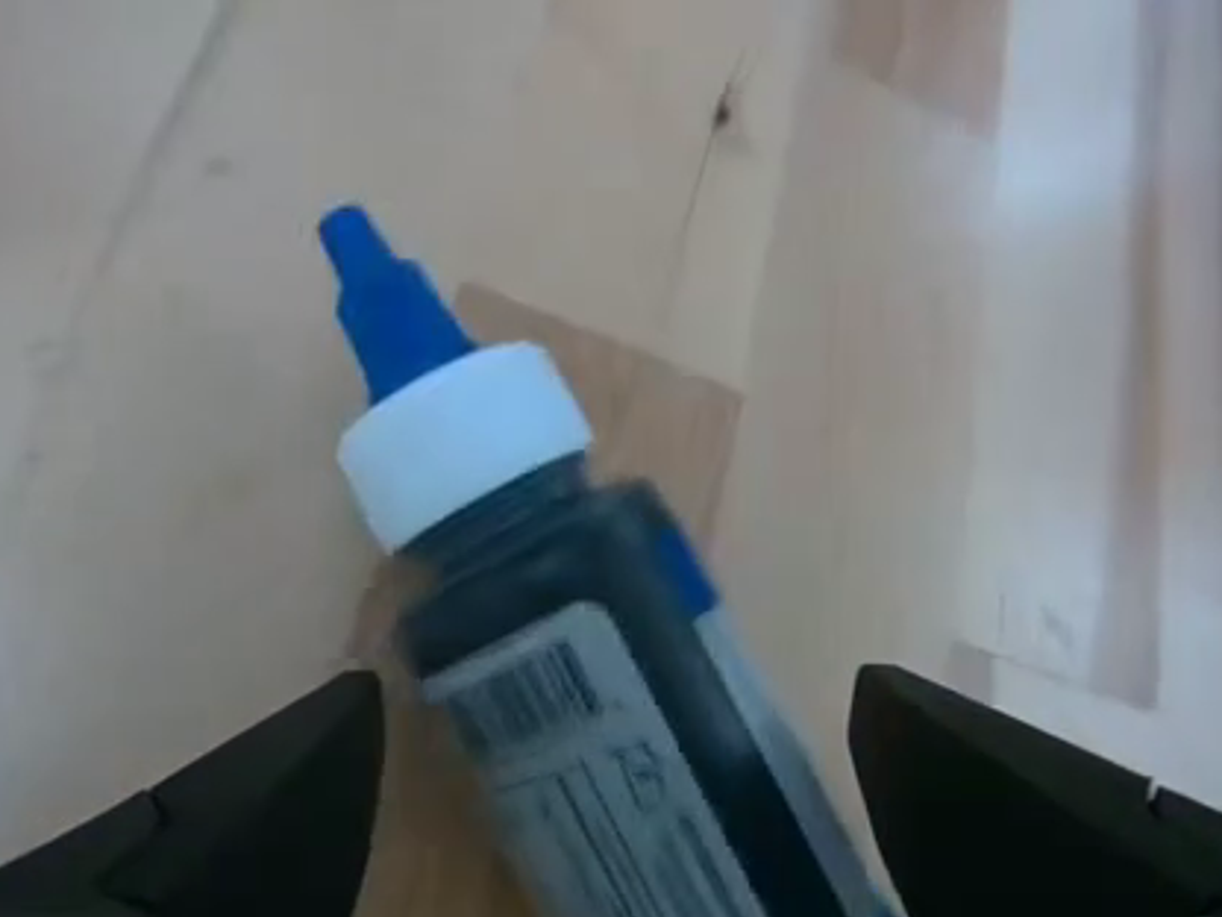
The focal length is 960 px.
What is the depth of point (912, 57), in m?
0.194
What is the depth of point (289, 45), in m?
0.144
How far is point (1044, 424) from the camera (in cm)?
17.9
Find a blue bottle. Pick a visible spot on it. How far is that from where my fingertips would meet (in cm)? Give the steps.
Where the fingertips would meet: at (631, 704), depth: about 11.0 cm
Blue bottle: at (612, 739), depth: about 9.2 cm
Forward = object depth - fingertip depth = 9.2 - 11.0 = -1.8 cm
Right of the fingertips: about -0.3 cm
Down from the fingertips: about 0.0 cm
Total distance = sqrt(forward^2 + right^2 + down^2) = sqrt((-1.8)^2 + (-0.3)^2 + 0.0^2) = 1.8 cm
